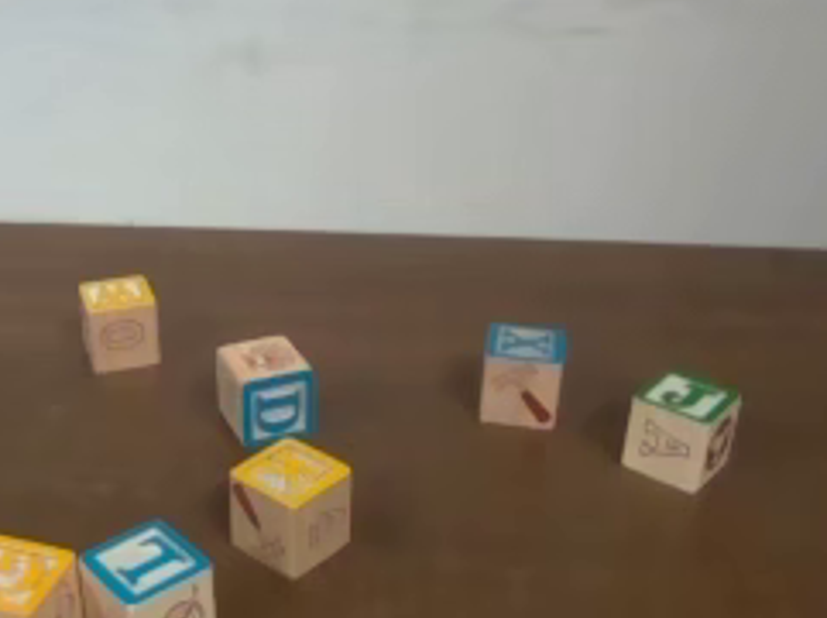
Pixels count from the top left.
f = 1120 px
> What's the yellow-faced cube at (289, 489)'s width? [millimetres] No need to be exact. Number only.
41
